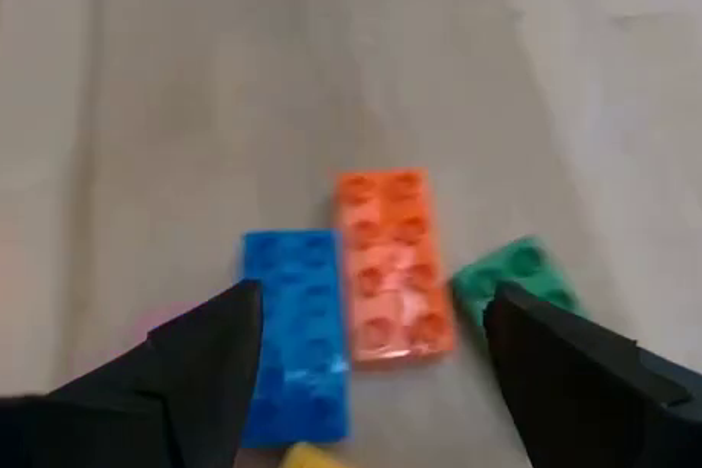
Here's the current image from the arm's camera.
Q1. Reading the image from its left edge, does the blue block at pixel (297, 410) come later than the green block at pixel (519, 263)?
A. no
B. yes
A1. A

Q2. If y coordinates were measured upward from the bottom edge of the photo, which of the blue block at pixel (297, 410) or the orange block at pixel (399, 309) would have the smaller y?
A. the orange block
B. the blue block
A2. B

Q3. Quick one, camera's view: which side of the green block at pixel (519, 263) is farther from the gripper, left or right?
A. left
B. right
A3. B

